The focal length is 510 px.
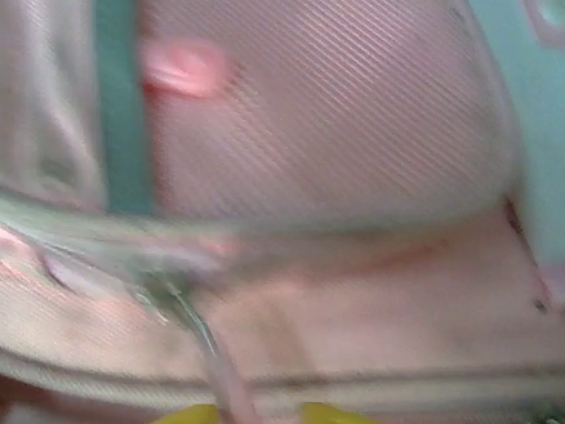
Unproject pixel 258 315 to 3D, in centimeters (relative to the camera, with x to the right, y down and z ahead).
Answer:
(-0.5, 2.3, 11.4)

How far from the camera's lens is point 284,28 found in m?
0.14

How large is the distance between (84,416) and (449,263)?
94 mm

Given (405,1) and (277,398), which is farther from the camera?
(405,1)

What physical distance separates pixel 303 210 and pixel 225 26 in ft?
0.18

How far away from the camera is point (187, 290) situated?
110mm

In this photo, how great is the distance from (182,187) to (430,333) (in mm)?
65

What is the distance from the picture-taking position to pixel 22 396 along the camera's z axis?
0.11m

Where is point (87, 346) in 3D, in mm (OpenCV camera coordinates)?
(-43, 30, 108)

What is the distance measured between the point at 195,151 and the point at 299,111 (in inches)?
1.11

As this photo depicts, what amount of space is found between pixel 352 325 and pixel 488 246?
0.04m

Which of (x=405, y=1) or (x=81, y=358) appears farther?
(x=405, y=1)

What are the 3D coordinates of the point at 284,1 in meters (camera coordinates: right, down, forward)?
(0.000, -0.057, 0.142)

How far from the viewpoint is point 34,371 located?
10.8cm

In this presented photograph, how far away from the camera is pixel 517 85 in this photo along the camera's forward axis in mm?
150

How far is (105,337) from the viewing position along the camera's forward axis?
109 millimetres

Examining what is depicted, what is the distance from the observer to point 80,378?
0.11 metres

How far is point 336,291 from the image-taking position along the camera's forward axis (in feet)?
0.38

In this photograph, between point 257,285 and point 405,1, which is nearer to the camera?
point 257,285

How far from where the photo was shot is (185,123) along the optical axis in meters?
0.12
